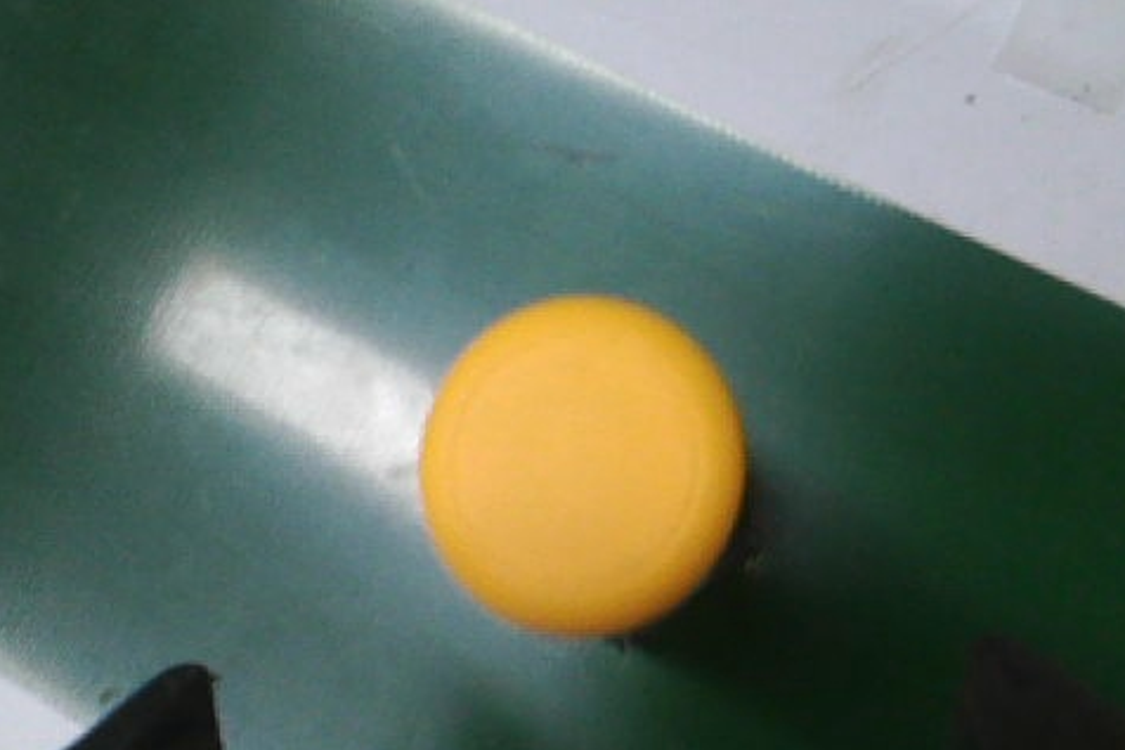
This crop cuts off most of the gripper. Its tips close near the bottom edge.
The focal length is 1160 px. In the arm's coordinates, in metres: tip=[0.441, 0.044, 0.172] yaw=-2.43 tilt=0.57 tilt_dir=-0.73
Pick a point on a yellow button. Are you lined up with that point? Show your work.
Yellow button: at (582, 441)
Where the gripper would land: (648, 712)
Gap right in the picture ≈ -0.002 m
Gap up in the picture ≈ 0.032 m
Picture right, in the arm's axes = (cos(yaw), sin(yaw)) = (cos(-2.43), sin(-2.43)) = (-0.757, -0.653)
Picture up, in the arm's axes = (-sin(yaw), cos(yaw)) = (0.653, -0.757)
Move = gap right * picture right + gap up * picture up = -0.002 * (-0.757, -0.653) + 0.032 * (0.653, -0.757) = (0.022, -0.023) m
Goal = tip + move = (0.441, 0.044) + (0.022, -0.023) = (0.463, 0.021) m
Distance to move = sqrt(0.022^2 + (-0.023)^2) = 0.032 m
Lined up (within 0.02 m)? 0.032 >= 0.02, so no
